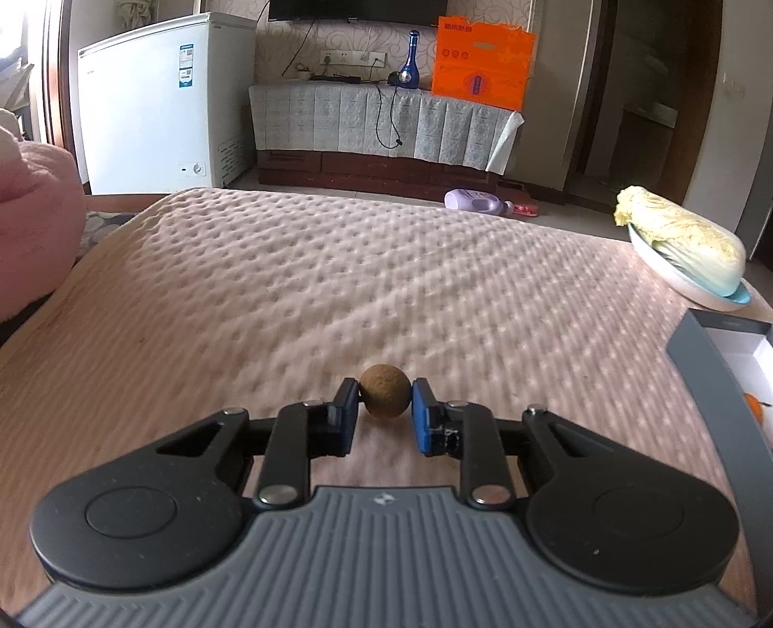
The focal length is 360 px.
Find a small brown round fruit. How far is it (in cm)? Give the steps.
Location: (385, 396)
Endpoints: (385, 364), (385, 419)
Size in pixels = 419 - 364 = 55 px
True size ≈ 2.3 cm
Depth = focal length * true size / size in pixels = 360 * 2.3 / 55 = 15.1 cm
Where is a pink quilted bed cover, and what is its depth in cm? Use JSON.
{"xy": [338, 271], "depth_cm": 27.4}
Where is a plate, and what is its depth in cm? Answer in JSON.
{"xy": [677, 280], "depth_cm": 29.3}
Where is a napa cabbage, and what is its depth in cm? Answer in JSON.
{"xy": [686, 237], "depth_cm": 31.2}
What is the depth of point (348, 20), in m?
1.448
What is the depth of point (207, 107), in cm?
120.0
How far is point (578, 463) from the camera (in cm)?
6.6
